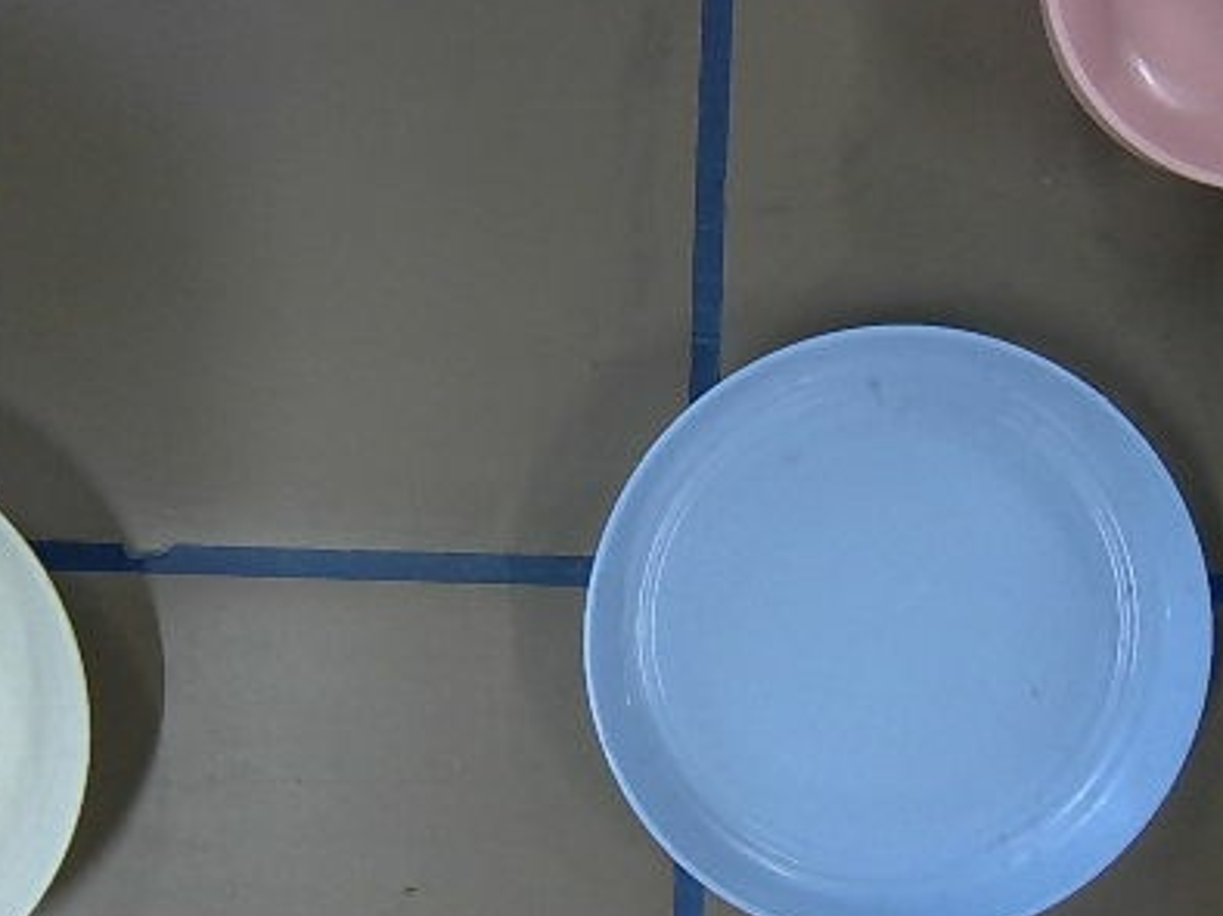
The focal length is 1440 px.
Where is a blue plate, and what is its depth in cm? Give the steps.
Pixel: (898, 619)
Edges: (588, 636), (1209, 636)
Size in the image = 1209 - 588 = 621 px
True size ≈ 20.2 cm
Distance = focal length * true size / size in the image = 1440 * 20.2 / 621 = 46.8 cm
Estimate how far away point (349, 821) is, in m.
0.483
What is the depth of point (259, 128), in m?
0.468
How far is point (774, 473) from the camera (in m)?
0.471
